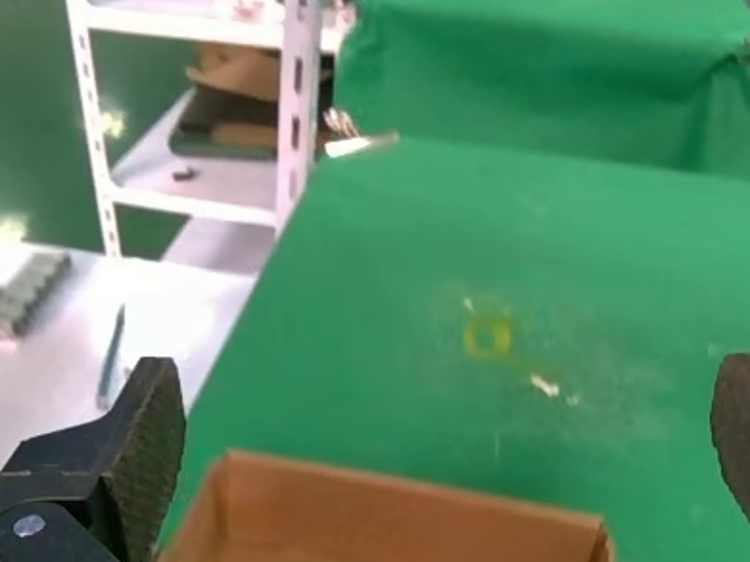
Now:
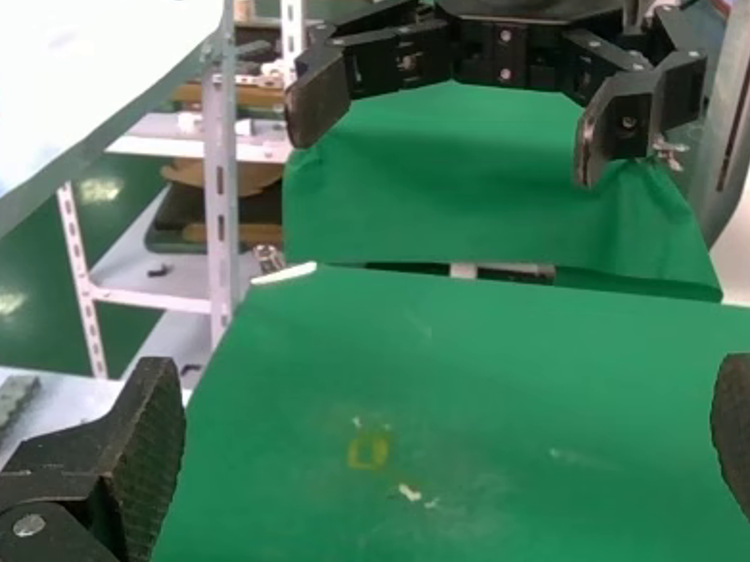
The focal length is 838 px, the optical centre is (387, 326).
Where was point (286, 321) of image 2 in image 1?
[371, 192]
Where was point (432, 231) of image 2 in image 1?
[497, 131]
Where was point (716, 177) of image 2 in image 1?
out of view
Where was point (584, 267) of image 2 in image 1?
hidden
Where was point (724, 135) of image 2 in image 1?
out of view
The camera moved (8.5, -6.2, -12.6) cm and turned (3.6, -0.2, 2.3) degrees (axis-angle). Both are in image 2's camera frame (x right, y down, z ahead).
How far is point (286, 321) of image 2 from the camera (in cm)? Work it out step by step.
Same point in image 1: (371, 192)
Lens distortion: small
Without the rotation = (371, 192) rotated by (-3.6, 0.2, -2.3) degrees = (370, 246)
Disparity in x = 370 - 286 = 84 px
Pixels from centre = 370 - 387 = -17 px
Depth = (focal length * move right - pixels from centre * move ahead) / disparity = (838 * 8.5 - (-17) * (-12.6)) / 84 = (7123 - 214.2) / 84 = 6908.8 / 84 = 82.2 cm
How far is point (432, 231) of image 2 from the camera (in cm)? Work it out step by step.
Same point in image 1: (497, 131)
Lens distortion: small
Without the rotation = (497, 131) rotated by (-3.6, 0.2, -2.3) degrees = (492, 181)
Disparity in x = 492 - 432 = 60 px
Pixels from centre = 492 - 387 = 105 px
Depth = (focal length * move right - pixels from centre * move ahead) / disparity = (838 * 8.5 - 105 * (-12.6)) / 60 = (7123 - (-1323)) / 60 = 8446 / 60 = 140.8 cm
